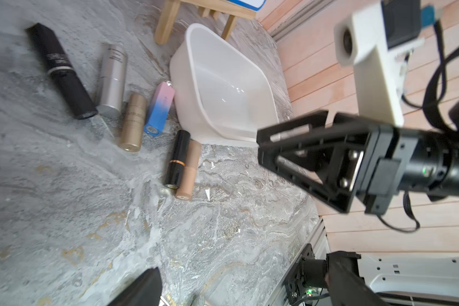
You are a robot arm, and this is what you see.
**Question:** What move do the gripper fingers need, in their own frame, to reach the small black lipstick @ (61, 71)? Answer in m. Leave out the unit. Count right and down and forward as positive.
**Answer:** -0.164, -0.086, 0.122

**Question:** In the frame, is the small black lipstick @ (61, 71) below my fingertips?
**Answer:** no

